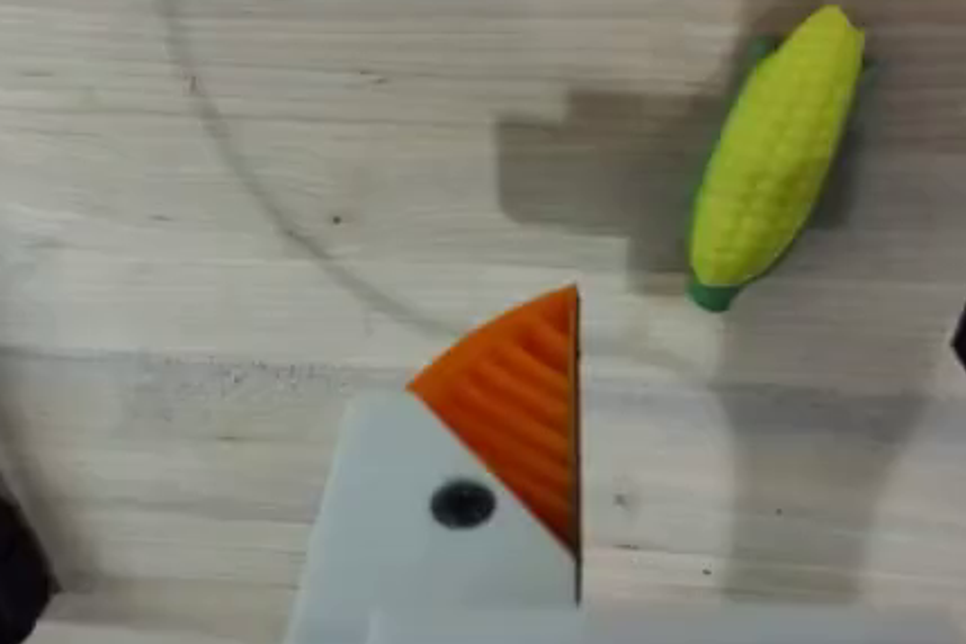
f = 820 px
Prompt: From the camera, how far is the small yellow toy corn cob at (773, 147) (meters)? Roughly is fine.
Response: about 0.21 m

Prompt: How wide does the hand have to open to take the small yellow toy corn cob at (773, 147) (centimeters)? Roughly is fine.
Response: about 3 cm

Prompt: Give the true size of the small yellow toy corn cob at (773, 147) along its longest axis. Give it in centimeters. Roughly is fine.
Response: about 9 cm

